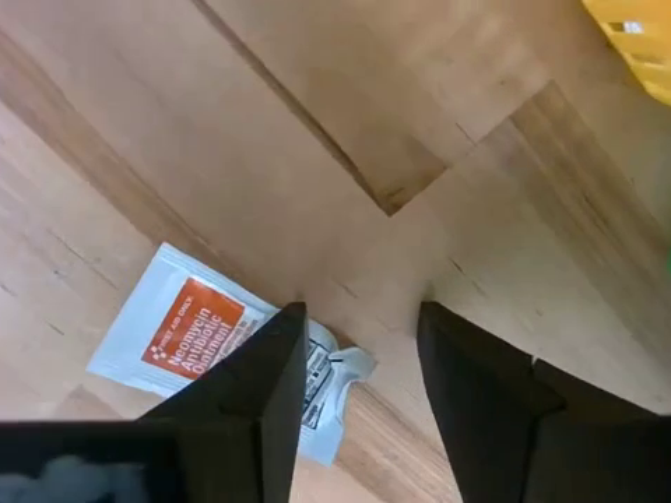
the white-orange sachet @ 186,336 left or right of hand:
Left.
